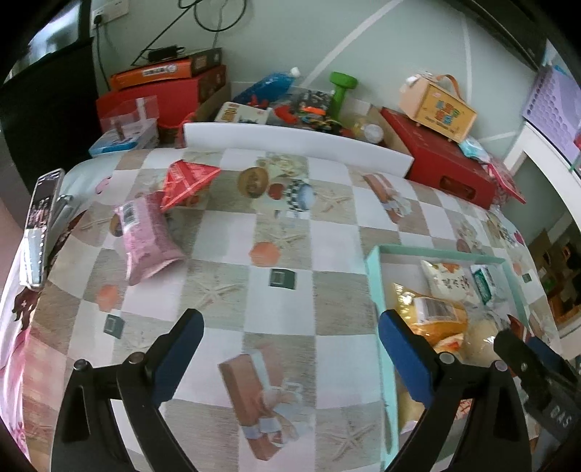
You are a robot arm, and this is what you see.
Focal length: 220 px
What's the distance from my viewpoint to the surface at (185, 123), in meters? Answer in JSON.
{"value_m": 0.302}
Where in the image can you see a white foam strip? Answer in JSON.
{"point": [291, 142]}
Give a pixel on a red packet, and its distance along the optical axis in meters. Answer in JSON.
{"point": [185, 182], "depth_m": 0.203}
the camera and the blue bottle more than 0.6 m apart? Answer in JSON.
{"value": false}
